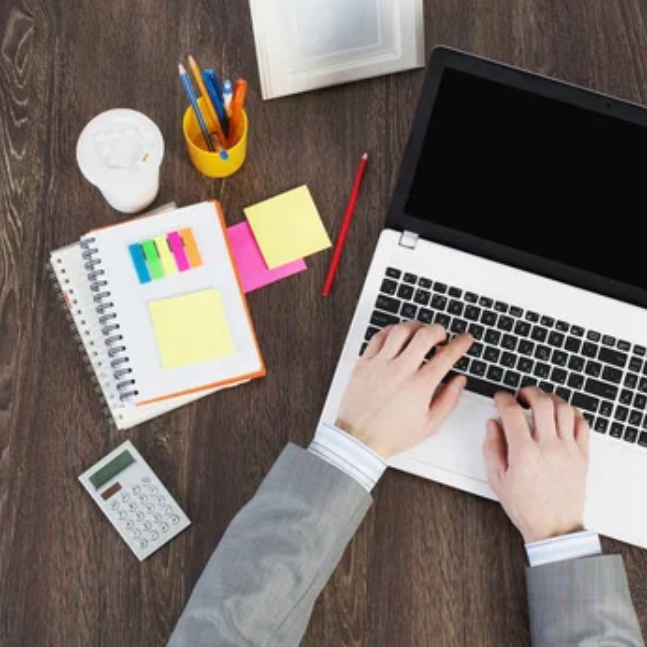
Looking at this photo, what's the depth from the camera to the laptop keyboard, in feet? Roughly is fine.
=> about 5ft
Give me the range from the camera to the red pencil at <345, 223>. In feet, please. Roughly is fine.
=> about 6ft
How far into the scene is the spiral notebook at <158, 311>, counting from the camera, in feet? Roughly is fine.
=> about 5ft
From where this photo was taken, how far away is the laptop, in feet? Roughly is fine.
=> about 5ft
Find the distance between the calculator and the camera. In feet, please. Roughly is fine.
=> about 5ft
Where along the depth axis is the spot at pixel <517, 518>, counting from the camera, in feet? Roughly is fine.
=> about 5ft
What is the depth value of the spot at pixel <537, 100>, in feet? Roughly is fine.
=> about 5ft
